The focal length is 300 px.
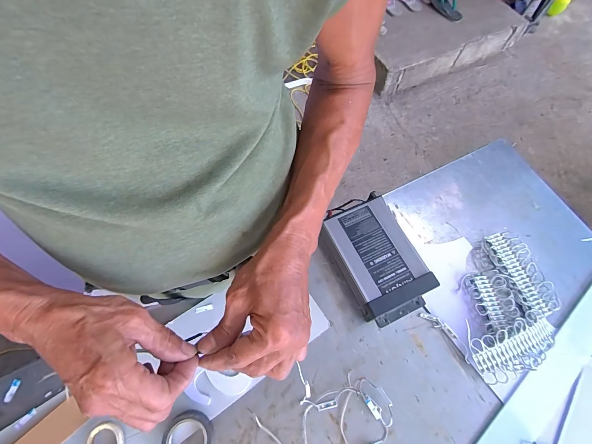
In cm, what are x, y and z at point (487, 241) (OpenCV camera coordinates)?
(32.7, 3.4, 51.2)

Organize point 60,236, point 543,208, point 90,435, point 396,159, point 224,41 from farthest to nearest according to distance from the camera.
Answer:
point 396,159
point 543,208
point 90,435
point 60,236
point 224,41

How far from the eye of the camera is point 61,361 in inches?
8.53

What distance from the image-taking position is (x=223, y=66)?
19.0 centimetres

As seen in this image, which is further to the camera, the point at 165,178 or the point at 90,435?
the point at 90,435

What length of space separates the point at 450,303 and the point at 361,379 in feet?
0.593

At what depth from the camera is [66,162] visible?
202mm

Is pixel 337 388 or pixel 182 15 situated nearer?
pixel 182 15

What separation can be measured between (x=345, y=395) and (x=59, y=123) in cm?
42.9

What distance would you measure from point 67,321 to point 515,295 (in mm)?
572

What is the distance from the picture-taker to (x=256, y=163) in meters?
0.276

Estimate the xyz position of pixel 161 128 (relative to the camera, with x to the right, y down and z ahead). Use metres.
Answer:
(-0.099, -0.069, 0.220)

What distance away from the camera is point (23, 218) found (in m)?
0.238

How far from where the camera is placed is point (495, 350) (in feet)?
1.397

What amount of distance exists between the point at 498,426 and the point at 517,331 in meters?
0.131

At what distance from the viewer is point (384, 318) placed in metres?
0.455

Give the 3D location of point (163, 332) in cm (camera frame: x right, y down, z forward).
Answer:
(-11.4, 9.5, 25.9)

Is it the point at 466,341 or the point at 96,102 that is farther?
the point at 466,341

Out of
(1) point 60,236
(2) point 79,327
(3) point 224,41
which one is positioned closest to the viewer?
(3) point 224,41

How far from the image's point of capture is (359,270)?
43.8 cm

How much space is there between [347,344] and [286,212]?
25.7cm

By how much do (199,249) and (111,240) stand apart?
0.069 m

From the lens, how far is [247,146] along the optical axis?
26.3 centimetres
